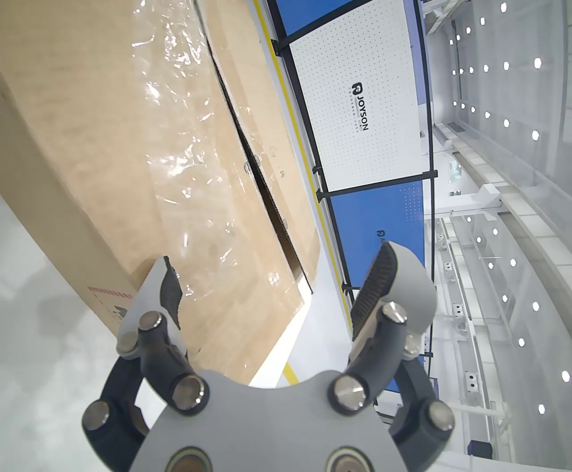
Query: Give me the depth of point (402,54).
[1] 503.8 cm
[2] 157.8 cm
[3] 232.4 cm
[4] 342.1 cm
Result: [2] 157.8 cm
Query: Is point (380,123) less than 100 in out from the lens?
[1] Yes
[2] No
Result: [1] Yes
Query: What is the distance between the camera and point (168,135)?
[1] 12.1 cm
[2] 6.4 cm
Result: [1] 12.1 cm
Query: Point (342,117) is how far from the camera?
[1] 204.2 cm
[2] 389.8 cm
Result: [1] 204.2 cm
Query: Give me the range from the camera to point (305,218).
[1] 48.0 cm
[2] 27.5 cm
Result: [2] 27.5 cm
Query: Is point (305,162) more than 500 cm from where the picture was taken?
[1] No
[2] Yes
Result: [1] No
